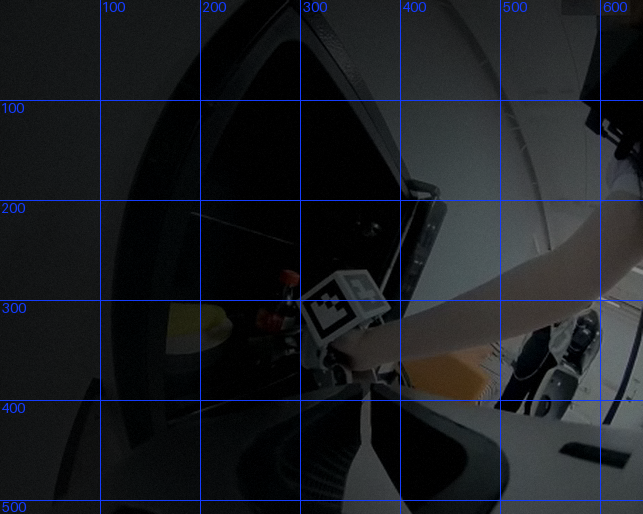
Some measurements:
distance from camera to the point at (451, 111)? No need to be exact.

111 cm

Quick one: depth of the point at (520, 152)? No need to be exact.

158 cm

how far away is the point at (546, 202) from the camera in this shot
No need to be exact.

195 cm

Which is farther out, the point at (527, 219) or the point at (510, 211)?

the point at (527, 219)

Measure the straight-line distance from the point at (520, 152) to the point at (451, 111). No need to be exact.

136 cm

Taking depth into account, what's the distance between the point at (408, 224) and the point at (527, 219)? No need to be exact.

317 cm

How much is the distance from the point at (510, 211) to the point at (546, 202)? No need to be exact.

113 cm

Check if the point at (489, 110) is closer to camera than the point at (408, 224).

no

